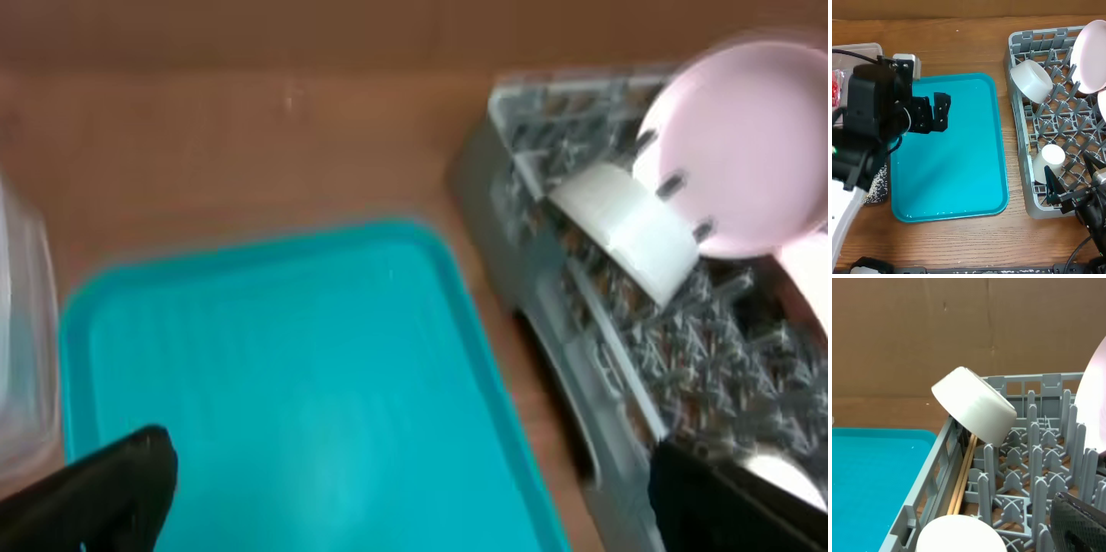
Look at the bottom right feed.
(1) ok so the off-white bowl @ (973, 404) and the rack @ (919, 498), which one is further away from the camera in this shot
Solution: The off-white bowl
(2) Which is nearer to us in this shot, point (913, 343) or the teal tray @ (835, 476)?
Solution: The teal tray @ (835, 476)
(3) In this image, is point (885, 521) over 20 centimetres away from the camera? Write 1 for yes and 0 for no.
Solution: 1
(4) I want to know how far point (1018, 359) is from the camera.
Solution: 58.8 centimetres
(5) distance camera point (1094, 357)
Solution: 40.7 centimetres
